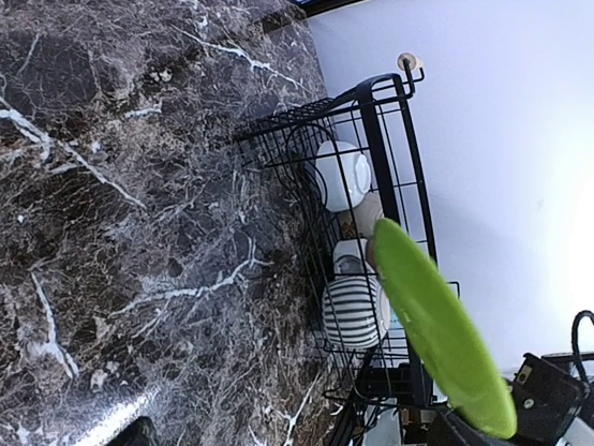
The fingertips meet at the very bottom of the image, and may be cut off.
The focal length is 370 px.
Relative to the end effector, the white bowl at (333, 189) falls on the right.
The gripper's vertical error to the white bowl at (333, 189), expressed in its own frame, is 0.053 m down.
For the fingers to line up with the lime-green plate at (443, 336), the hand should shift 0.064 m right.
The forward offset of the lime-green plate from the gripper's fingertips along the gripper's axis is 0.053 m.
